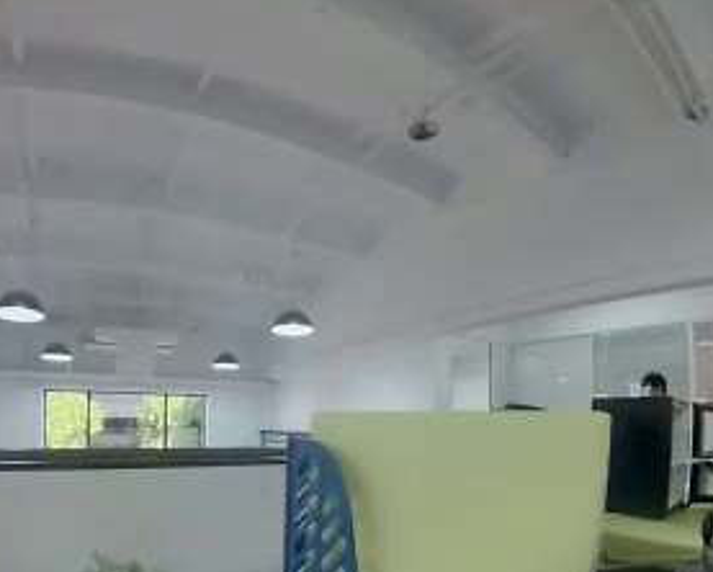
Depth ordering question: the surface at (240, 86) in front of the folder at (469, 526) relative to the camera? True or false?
false

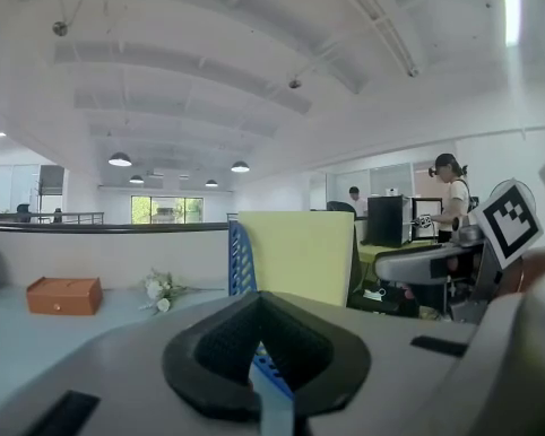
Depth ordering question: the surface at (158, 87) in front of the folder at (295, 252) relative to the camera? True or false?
false

